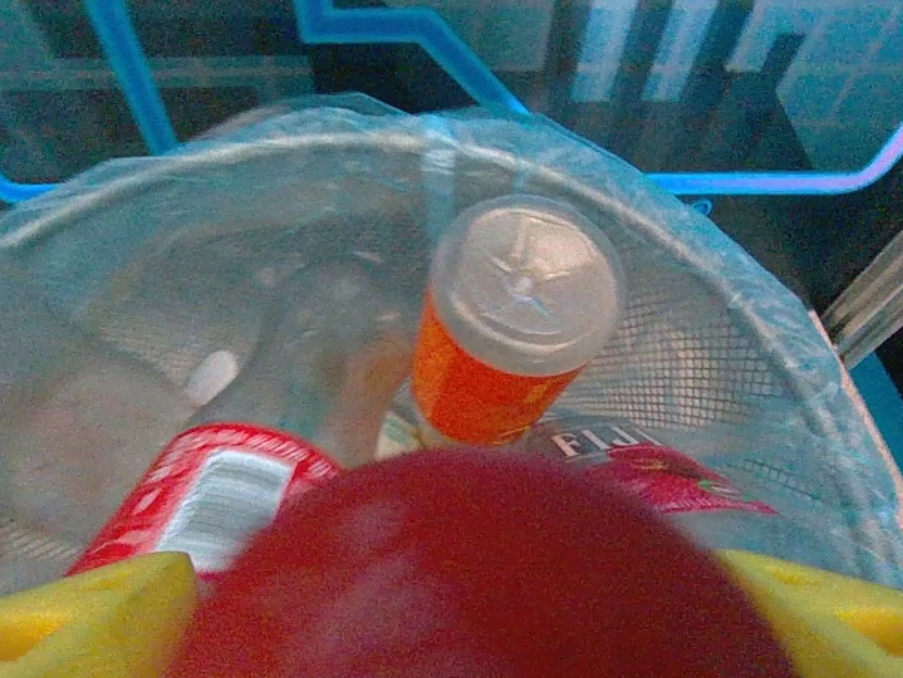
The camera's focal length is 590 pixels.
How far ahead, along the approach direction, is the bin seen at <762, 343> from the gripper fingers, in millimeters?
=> It's 78 millimeters.
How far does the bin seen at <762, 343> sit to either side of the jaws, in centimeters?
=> I'd say 8.8 centimeters to the right.
